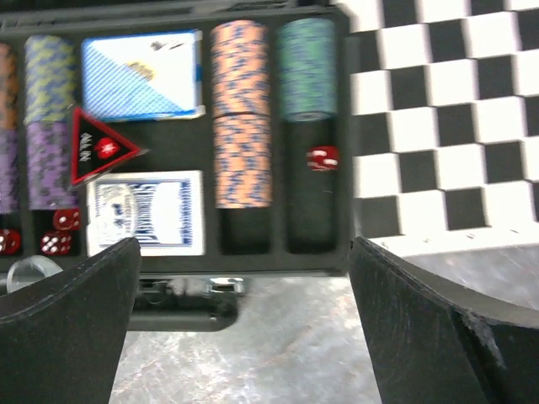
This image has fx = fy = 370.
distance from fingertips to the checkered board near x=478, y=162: 27.1 centimeters
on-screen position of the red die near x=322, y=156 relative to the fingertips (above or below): Above
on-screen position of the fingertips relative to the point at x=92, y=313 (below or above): Above
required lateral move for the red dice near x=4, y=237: Left
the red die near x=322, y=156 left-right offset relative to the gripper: 6.0 centimeters to the right
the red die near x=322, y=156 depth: 28.6 centimeters
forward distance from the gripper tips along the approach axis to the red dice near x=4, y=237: 9.1 centimeters
